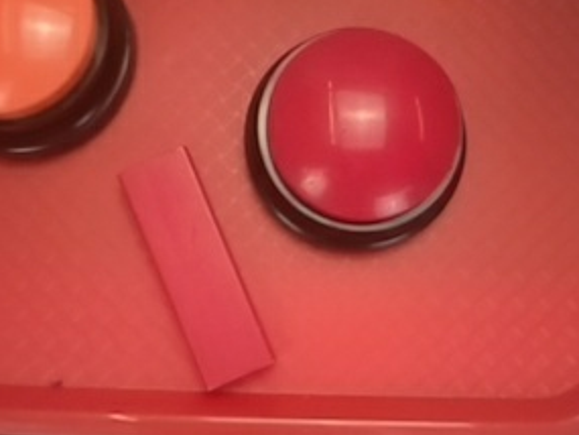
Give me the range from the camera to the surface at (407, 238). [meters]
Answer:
0.269
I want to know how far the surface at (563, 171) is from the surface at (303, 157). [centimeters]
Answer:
11.3
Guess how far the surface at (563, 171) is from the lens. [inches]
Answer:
10.9
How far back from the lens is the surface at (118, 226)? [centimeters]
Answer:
27.1
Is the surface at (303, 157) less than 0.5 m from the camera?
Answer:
Yes
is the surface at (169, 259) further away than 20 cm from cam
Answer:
Yes
